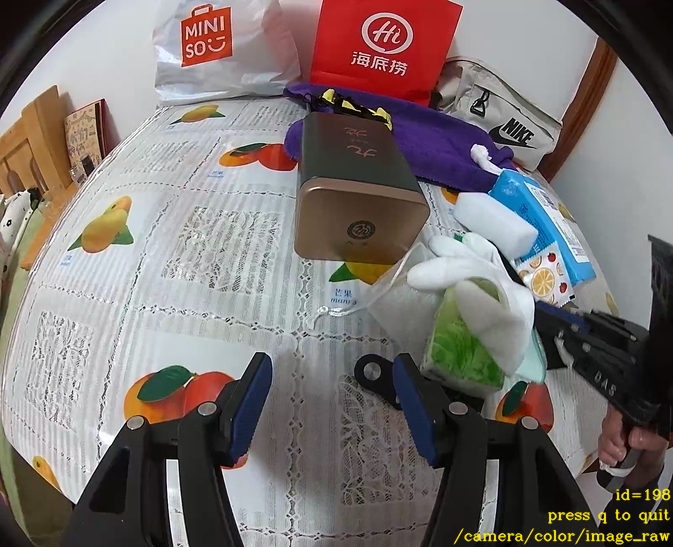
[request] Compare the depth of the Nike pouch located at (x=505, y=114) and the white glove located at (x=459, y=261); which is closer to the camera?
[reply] The white glove
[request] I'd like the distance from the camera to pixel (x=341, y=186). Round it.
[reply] 5 inches
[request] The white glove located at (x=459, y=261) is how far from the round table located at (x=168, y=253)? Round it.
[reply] 8 inches
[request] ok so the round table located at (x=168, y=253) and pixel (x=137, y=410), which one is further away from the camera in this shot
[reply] The round table located at (x=168, y=253)
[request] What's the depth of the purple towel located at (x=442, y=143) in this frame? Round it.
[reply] 13 inches
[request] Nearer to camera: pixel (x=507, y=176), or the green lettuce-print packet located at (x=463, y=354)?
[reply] The green lettuce-print packet located at (x=463, y=354)
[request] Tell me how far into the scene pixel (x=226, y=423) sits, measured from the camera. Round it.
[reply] 3 inches
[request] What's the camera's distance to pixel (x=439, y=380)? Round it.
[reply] 5 inches
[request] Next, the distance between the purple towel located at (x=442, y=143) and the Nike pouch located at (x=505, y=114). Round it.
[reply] 8 inches
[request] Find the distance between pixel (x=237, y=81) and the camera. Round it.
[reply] 11 inches
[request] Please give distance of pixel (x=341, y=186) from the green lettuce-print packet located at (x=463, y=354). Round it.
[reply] 5 inches
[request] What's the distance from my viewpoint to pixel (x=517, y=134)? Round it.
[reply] 14 inches
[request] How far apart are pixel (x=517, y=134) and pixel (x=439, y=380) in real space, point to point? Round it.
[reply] 22 inches
